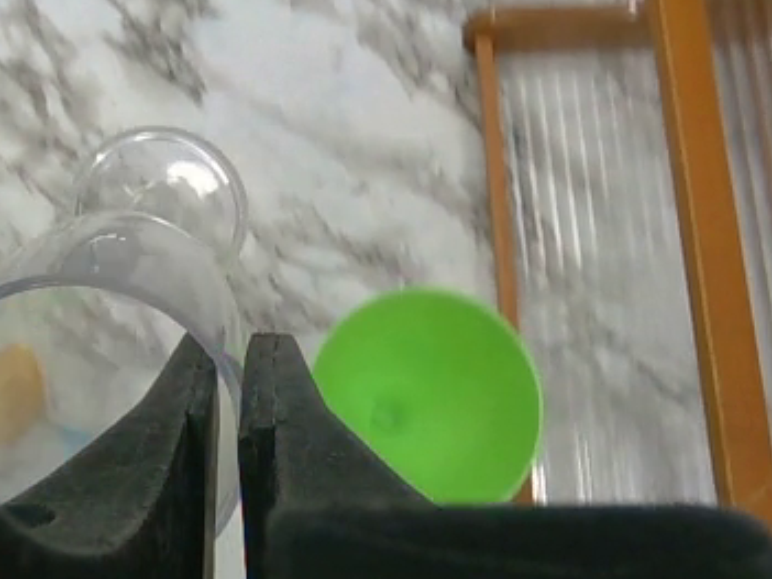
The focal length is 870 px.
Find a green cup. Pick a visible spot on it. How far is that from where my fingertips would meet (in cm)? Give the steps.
Where the fingertips would meet: pixel (239, 348), depth ≈ 14.9 cm
Green cup: pixel (423, 370), depth ≈ 36.7 cm
Forward = object depth − fingertip depth = 36.7 − 14.9 = 21.8 cm
Right of the fingertips ≈ 6.8 cm
Down from the fingertips ≈ 3.6 cm
Total distance = √(forward² + right² + down²) = √(21.8² + 6.8² + 3.6²) = 23.1 cm
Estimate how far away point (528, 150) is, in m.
0.492
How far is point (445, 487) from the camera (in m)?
0.339
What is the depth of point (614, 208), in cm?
48.4
